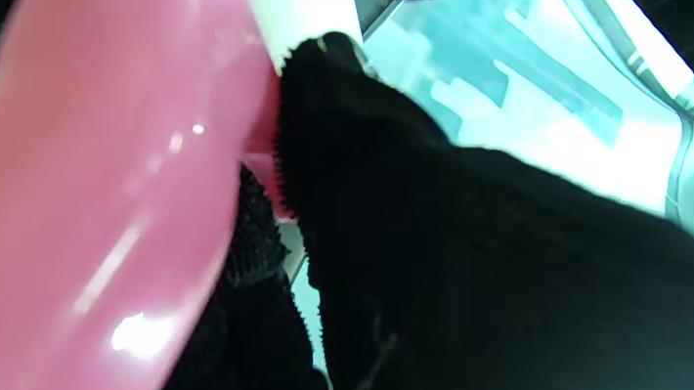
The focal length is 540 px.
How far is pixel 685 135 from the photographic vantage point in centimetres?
99.2

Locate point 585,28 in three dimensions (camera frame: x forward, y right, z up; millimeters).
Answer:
(961, 420, 292)

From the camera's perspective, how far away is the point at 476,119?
0.70 m

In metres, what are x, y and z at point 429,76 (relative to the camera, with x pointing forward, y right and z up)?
(0.690, 0.105, 0.150)

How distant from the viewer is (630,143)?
889mm

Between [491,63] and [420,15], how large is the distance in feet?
0.40

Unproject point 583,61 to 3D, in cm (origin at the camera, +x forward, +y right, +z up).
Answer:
(92.0, 39.8, 22.5)

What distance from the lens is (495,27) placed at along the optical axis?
0.82 meters

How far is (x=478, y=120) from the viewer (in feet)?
2.30

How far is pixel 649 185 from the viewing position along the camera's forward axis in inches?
34.17

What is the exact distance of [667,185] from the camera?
0.90 meters

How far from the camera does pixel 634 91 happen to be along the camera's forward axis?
3.188ft

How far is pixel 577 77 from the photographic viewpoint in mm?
883
